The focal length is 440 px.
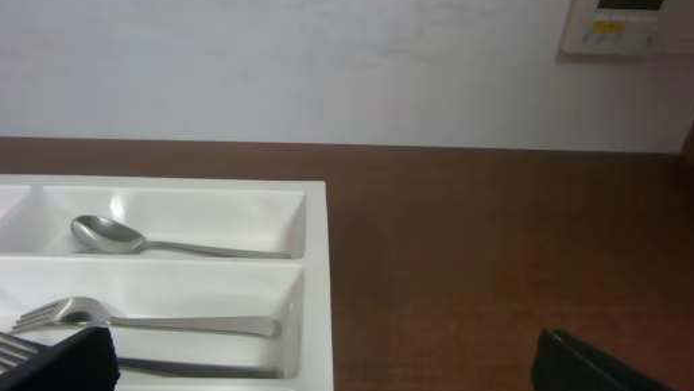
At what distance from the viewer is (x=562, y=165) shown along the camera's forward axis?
0.61 meters

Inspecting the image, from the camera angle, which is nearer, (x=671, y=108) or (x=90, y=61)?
(x=90, y=61)

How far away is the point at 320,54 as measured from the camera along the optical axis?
0.57 m

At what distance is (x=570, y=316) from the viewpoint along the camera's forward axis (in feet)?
1.18

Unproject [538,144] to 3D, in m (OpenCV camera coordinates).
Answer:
(0.276, -0.073, 0.649)

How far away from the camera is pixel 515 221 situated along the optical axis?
0.48 m

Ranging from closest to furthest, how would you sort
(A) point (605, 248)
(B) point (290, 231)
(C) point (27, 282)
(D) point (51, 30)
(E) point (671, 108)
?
(C) point (27, 282)
(B) point (290, 231)
(A) point (605, 248)
(D) point (51, 30)
(E) point (671, 108)

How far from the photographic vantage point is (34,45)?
0.53 meters

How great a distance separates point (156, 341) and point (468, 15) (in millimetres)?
504

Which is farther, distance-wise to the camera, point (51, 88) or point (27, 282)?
point (51, 88)

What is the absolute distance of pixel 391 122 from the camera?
24.31 inches

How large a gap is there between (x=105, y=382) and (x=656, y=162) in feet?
2.43

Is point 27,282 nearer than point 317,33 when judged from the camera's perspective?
Yes

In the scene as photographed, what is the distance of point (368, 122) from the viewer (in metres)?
0.61

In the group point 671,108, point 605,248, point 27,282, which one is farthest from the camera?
point 671,108

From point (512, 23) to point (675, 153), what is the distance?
333 mm

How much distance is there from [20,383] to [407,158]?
0.56 metres

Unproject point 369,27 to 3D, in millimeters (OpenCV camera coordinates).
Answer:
(28, -213, 554)

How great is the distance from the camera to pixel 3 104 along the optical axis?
561mm

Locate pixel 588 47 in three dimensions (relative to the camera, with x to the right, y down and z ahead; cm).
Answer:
(30.8, -18.9, 57.3)

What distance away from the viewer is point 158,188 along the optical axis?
1.269 feet

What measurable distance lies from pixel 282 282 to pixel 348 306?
6.4 cm

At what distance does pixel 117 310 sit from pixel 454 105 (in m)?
0.48
